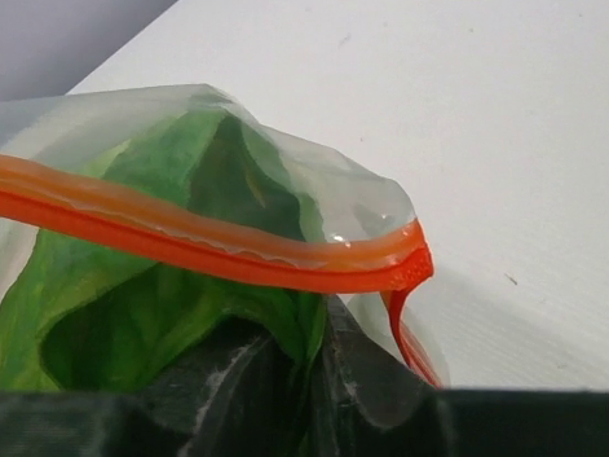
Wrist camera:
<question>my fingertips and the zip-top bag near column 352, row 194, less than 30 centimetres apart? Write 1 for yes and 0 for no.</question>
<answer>1</answer>
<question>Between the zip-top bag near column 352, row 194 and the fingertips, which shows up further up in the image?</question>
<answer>the zip-top bag near column 352, row 194</answer>
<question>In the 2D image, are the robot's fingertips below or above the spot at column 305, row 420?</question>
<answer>above</answer>
